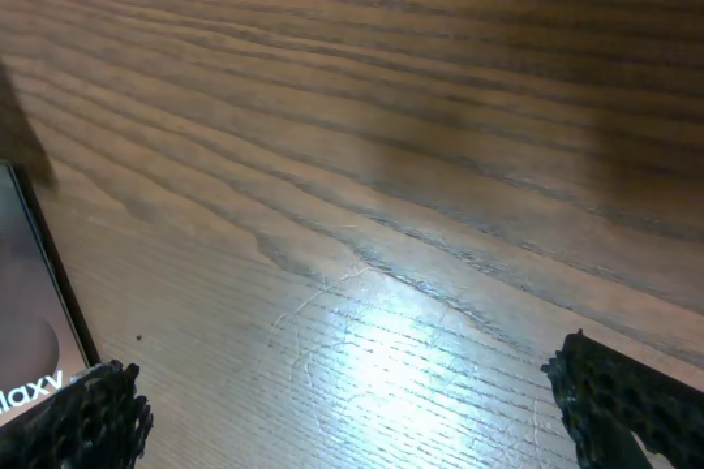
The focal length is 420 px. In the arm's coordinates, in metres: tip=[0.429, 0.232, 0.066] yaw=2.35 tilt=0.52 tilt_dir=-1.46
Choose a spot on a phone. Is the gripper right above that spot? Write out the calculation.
Phone: pixel (3, 343)
Going straight down, the gripper lands at: (409, 304)
Gap right in the image ~ -0.212 m
Gap up in the image ~ -0.039 m
Image right, in the arm's axes = (cos(yaw), sin(yaw)) = (cos(2.35), sin(2.35)) = (-0.703, 0.711)
Image up, in the arm's axes = (-sin(yaw), cos(yaw)) = (-0.711, -0.703)
Move = gap right * image right + gap up * image up = -0.212 * (-0.703, 0.711) + (-0.039) * (-0.711, -0.703) = (0.177, -0.123) m
New position = tip + move = (0.429, 0.232) + (0.177, -0.123) = (0.606, 0.109) m
Length of the move = sqrt(0.177**2 + (-0.123)**2) = 0.216 m
Lined up (within 0.02 m)? 0.216 >= 0.02, so no
